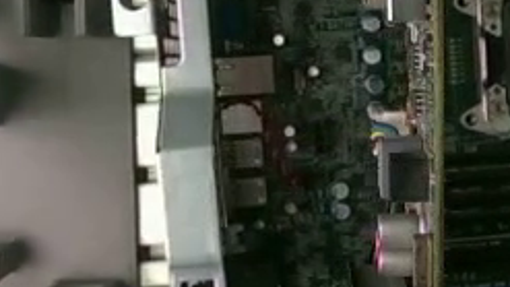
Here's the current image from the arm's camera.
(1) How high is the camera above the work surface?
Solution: 40.3 centimeters
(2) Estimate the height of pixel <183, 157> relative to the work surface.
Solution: 16.7 centimeters
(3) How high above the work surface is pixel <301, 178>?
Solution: 1.9 centimeters
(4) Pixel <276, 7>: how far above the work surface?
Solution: 1.8 centimeters
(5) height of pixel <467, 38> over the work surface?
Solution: 1.8 centimeters
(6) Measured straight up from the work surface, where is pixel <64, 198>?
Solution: 0.0 centimeters
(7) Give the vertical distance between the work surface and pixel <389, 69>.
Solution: 1.8 centimeters
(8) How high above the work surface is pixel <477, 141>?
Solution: 1.7 centimeters
